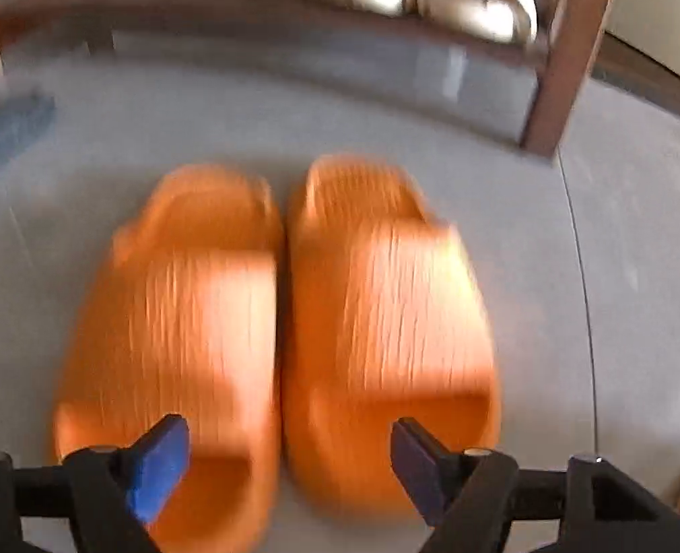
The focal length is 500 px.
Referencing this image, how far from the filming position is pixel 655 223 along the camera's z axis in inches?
16.10

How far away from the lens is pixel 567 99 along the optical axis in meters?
0.408

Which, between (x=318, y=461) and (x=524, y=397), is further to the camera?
(x=524, y=397)

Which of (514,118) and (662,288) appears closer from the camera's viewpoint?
(662,288)

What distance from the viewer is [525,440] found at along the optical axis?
9.41 inches

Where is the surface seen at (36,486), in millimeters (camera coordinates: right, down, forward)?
(-53, 37, 71)

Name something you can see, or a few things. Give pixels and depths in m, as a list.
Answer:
- wooden shoe rack (563,54): 0.382 m

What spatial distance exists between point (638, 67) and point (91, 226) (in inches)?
40.00

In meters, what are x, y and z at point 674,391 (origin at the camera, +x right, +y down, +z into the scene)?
(0.222, 0.070, 0.271)

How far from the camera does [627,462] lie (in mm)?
233

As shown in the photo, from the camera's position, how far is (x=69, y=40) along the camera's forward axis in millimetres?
587

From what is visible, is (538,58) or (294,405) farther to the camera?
(538,58)

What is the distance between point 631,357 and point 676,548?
10.83 inches

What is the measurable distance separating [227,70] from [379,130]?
0.198 meters

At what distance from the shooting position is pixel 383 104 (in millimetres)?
487

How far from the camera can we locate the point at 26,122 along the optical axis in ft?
1.187

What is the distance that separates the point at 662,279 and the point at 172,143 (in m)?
0.421

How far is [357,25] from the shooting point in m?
0.411
